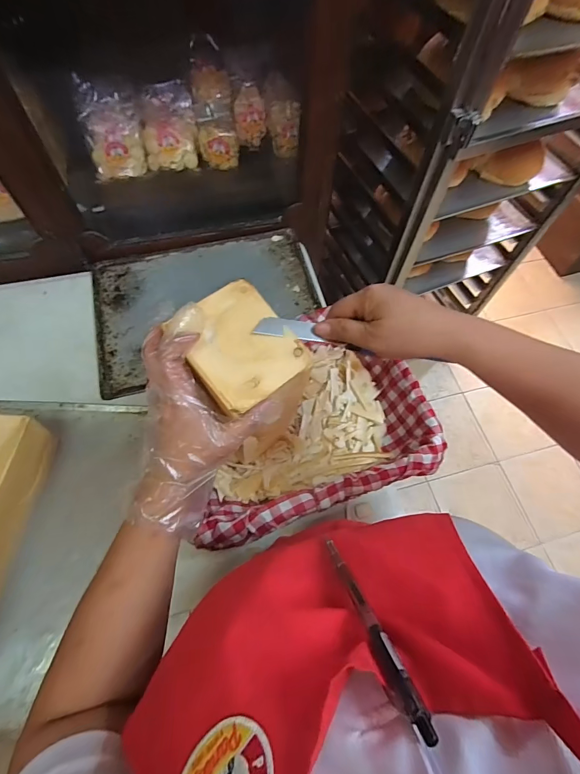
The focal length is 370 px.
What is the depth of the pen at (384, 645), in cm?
21.9
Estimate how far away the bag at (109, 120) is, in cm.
76.6
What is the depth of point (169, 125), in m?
0.751
